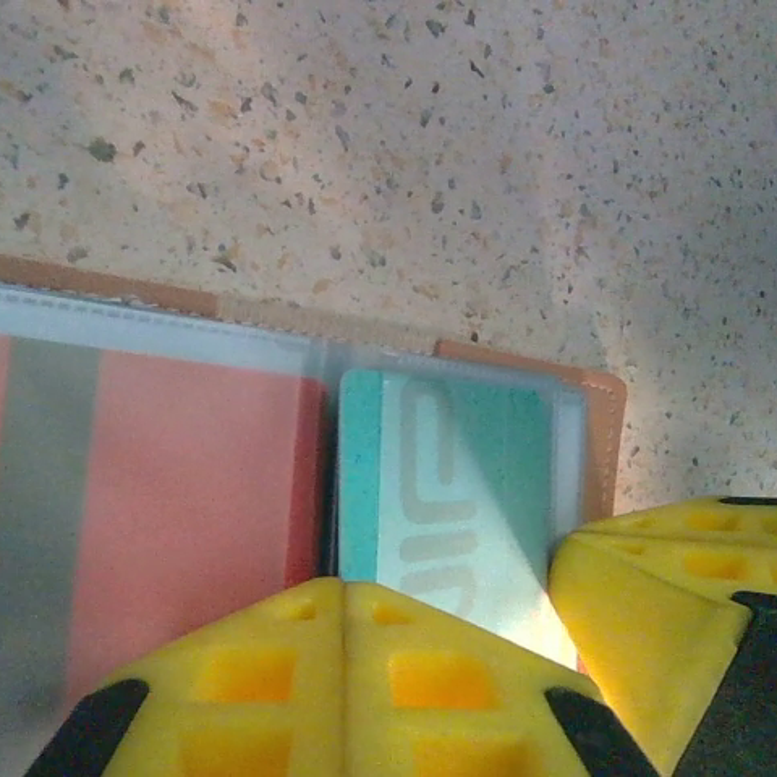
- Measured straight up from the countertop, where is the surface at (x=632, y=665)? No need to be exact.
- 3 cm
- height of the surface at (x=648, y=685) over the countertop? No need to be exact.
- 3 cm
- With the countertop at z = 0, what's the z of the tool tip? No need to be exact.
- 2 cm
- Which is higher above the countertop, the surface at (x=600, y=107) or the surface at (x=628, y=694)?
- the surface at (x=628, y=694)
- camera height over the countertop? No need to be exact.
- 10 cm
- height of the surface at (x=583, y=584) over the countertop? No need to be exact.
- 2 cm
